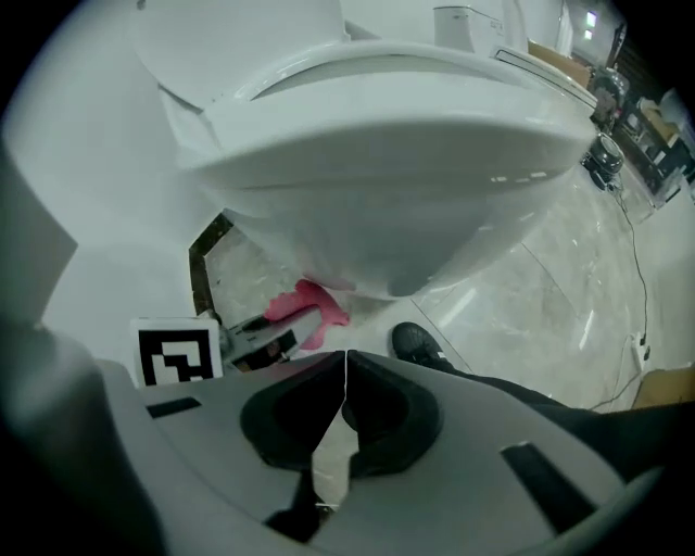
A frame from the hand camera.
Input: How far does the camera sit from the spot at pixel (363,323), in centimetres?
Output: 41.6 cm.
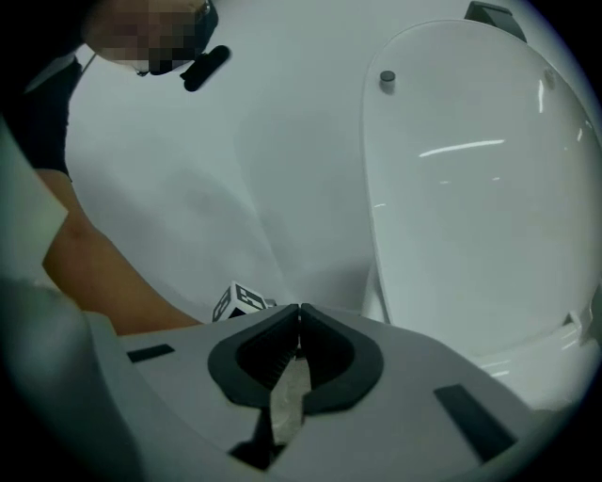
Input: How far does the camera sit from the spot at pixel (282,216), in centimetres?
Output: 57.0 cm.
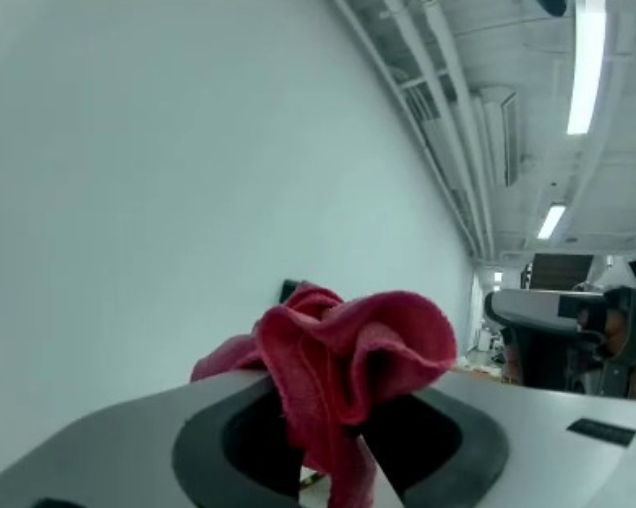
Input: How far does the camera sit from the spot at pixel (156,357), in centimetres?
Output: 57.1 cm.
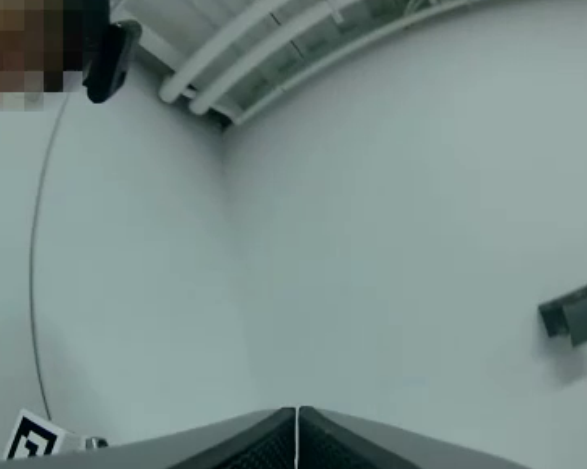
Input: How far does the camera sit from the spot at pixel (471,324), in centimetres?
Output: 54.3 cm.
